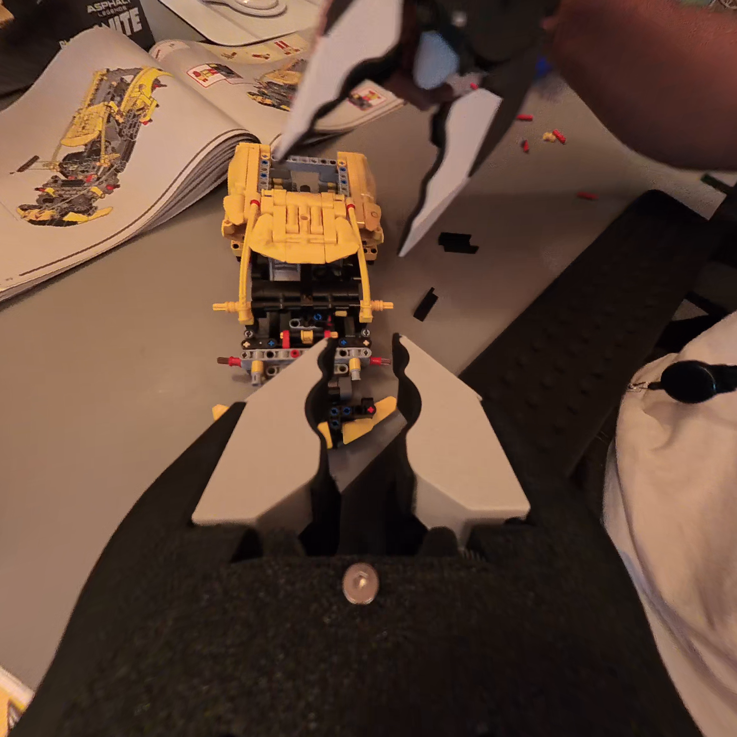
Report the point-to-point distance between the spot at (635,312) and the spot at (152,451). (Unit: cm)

Approx. 40.0 cm

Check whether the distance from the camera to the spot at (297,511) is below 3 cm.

No

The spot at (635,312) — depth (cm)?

Approx. 27.9 cm

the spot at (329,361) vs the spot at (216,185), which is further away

The spot at (216,185)

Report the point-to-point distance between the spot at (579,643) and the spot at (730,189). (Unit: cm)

Approx. 67.2 cm

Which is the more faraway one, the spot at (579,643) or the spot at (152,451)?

The spot at (152,451)

